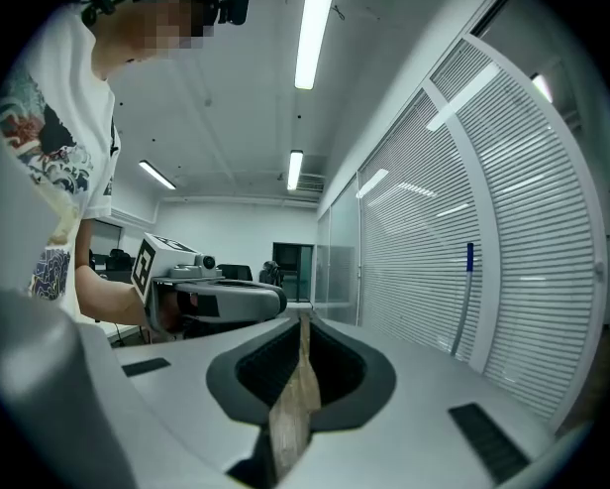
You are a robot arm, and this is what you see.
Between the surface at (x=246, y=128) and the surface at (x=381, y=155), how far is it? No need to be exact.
Roughly 256 cm in a straight line.
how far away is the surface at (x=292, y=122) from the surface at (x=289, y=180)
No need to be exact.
Best guess: 112 cm.
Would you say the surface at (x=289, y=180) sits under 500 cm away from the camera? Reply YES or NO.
YES
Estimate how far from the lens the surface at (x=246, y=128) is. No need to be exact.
The camera is 238 cm from the surface at (x=246, y=128).
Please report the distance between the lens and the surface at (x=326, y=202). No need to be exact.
Close to 335 cm.
